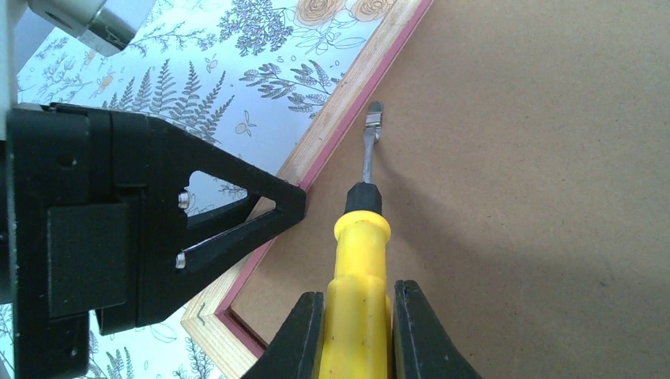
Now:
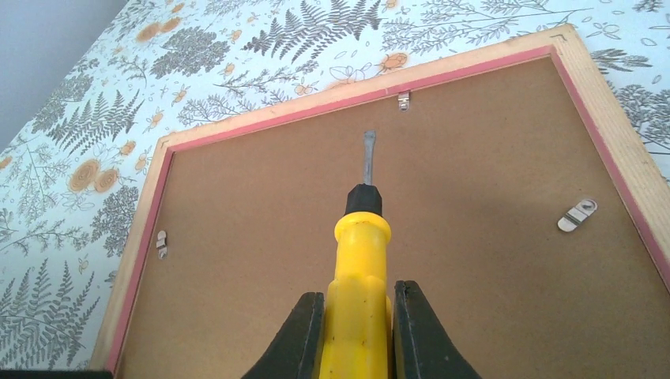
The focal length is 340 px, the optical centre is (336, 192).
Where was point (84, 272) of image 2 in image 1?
[213, 71]
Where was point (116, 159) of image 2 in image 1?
out of view
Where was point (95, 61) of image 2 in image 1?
out of view
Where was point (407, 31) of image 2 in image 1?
out of view
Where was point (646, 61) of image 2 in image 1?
out of view
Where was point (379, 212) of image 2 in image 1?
on the gripper
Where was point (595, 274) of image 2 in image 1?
out of view
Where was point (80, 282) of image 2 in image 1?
[209, 81]
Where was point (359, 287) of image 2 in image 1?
moved
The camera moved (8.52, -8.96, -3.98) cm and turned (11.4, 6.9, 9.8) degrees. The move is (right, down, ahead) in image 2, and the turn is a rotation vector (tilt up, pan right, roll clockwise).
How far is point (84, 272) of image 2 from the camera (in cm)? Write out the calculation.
Same point in image 1: (213, 71)
Lens distortion: small
Corrected for the turn = (213, 71) rotated by (-11.4, -6.9, -9.8) degrees = (157, 164)
Shift in y = 164 - 272 = -108 px
Pixels from centre = 164 - 192 = -28 px
Depth = (focal length * move down - pixels from centre * move ahead) / shift = (340 * (-8.96) - (-28) * (-3.98)) / (-108) = (-3046.4 - 111.44) / (-108) = -3157.84 / (-108) = 29.2 cm
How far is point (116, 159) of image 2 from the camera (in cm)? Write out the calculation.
Same point in image 1: out of view, so can't triangulate
Depth by eye ~ 35.3 cm
